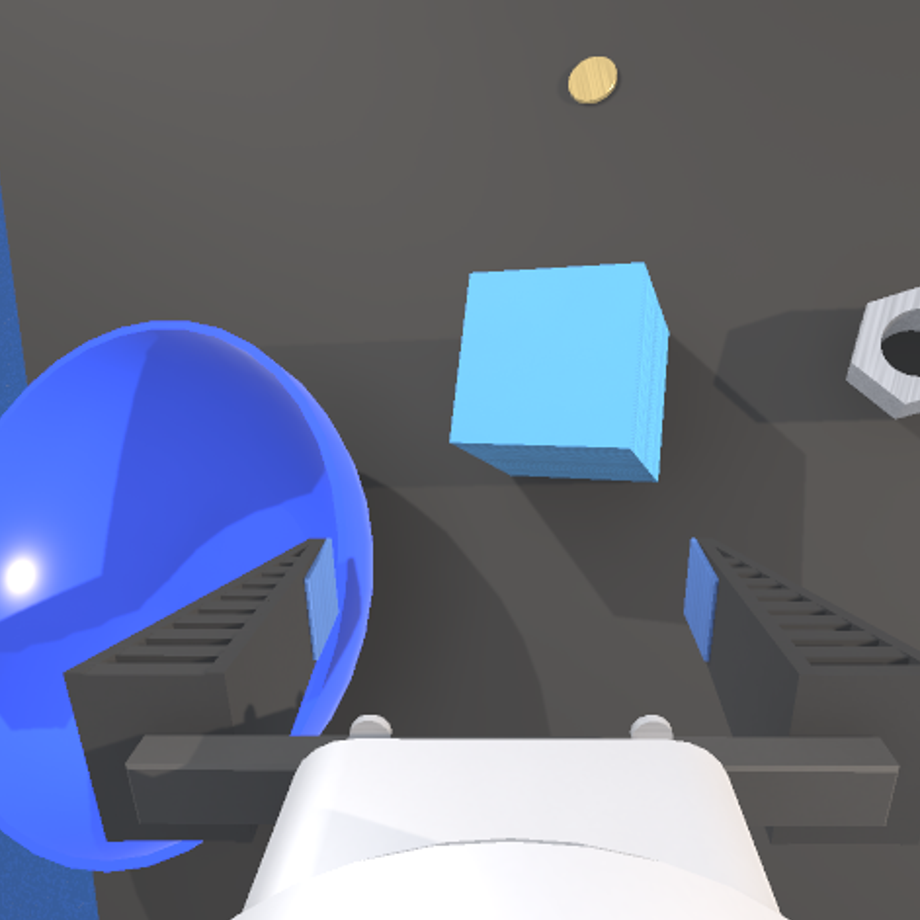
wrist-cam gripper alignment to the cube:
right 0.6 inches, up 1.0 inches
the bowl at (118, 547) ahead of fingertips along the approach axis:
5.4 inches
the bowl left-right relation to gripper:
left
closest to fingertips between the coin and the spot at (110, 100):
the coin
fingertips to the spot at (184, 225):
11.1 inches
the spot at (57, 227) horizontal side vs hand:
left
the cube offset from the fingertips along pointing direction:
2.7 inches
